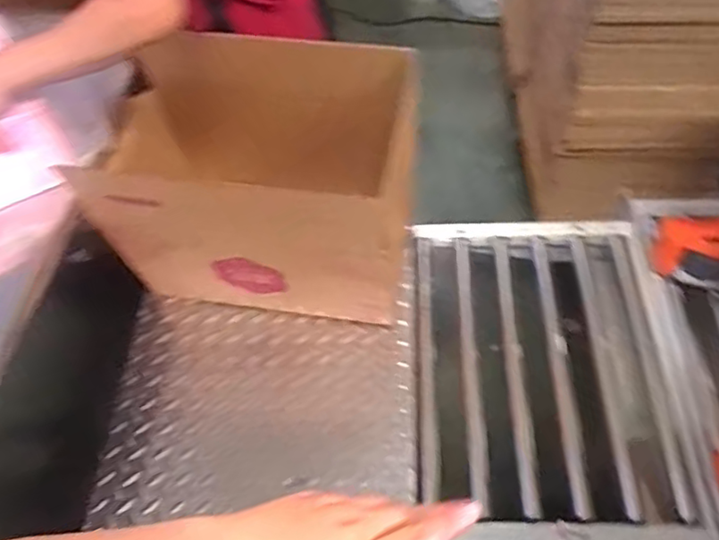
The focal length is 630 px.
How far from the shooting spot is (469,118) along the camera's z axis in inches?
75.54

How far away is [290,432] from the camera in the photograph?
3.338 ft

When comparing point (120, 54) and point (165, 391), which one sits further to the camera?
point (165, 391)

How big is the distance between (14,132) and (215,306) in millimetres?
444

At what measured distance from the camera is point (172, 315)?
1.13 meters

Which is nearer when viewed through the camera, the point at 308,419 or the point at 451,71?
the point at 308,419

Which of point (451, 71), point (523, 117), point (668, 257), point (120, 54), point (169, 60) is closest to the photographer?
point (120, 54)

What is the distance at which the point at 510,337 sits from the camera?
113.6cm

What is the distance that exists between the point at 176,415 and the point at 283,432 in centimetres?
17.7

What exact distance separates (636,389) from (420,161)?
1173 mm

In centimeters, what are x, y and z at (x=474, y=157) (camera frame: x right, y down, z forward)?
(35.2, -34.2, 190.6)

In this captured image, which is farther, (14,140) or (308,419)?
(308,419)

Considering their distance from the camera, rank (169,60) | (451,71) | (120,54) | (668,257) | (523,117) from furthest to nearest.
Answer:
1. (451,71)
2. (523,117)
3. (668,257)
4. (169,60)
5. (120,54)

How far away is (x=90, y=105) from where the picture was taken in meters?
1.05

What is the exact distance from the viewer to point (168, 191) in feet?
2.74

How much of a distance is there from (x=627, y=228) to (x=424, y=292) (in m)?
0.41

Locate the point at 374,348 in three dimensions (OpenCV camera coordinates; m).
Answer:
(0.026, 0.134, 1.077)

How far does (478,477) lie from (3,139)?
32.10 inches

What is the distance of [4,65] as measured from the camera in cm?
77.3

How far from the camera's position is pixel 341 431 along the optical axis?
3.348ft

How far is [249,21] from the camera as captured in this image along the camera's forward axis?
3.211ft

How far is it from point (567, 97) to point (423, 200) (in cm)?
83.4

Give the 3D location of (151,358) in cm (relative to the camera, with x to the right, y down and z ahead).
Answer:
(-35.5, 15.0, 108.5)
